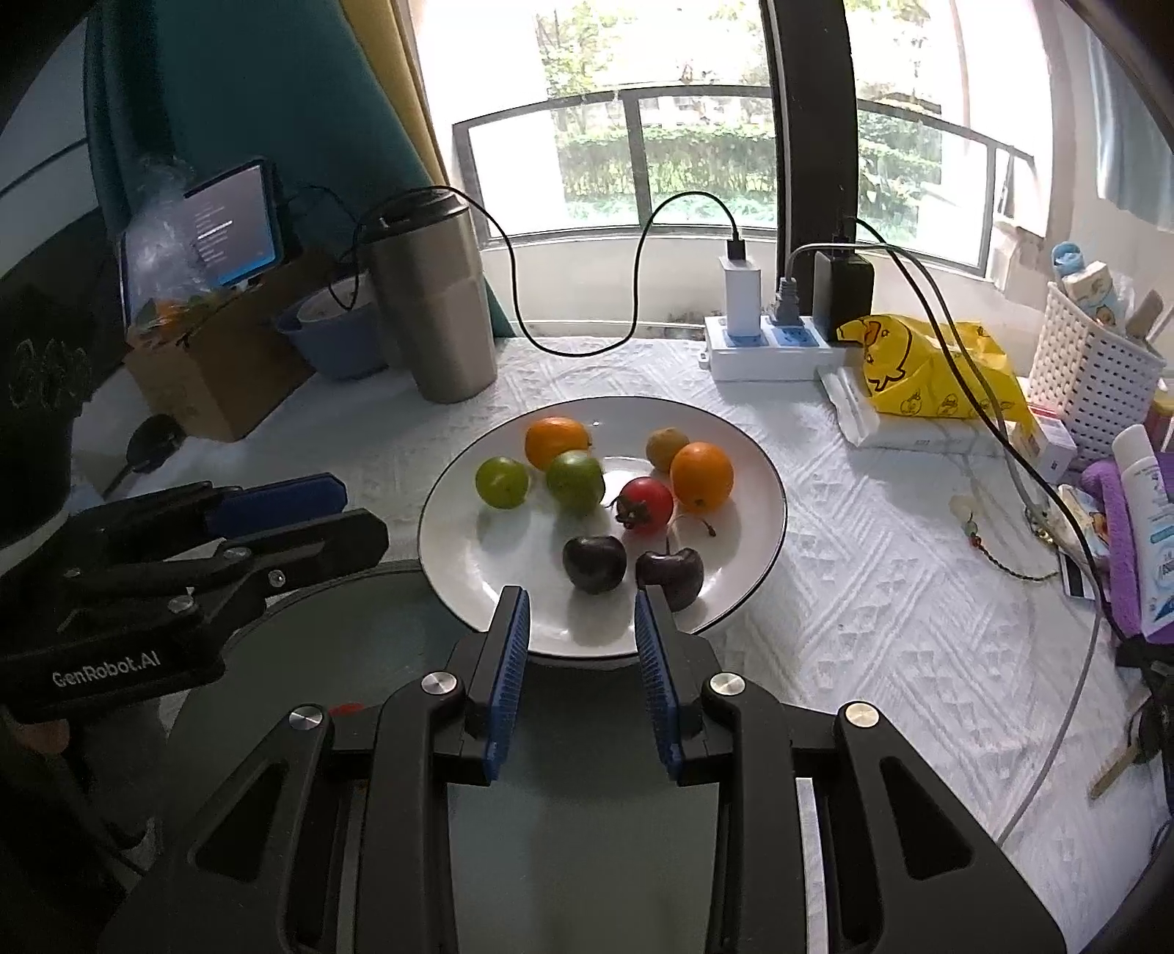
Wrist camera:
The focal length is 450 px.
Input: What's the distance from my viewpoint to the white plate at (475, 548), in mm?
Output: It's about 228 mm away.
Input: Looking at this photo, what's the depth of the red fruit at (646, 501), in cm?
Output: That's 20.5 cm.
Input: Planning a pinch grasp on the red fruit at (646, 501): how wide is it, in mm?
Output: Probably around 26 mm.
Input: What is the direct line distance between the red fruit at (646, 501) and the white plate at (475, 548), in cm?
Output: roughly 9.2 cm
